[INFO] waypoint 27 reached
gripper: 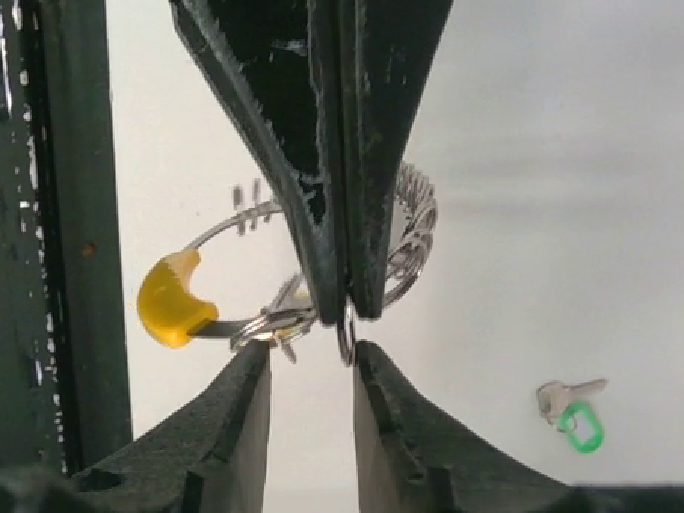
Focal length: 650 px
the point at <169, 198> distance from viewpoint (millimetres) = 358
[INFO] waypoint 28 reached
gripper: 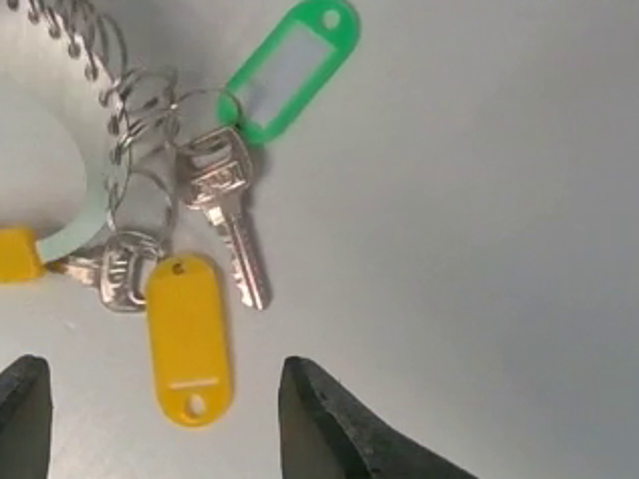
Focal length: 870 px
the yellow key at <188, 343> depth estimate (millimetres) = 238
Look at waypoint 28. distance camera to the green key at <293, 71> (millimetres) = 250
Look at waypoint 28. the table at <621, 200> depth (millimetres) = 226
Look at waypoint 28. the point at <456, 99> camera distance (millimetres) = 239
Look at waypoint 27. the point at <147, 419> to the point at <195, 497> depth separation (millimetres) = 327
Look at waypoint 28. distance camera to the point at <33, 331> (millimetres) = 253
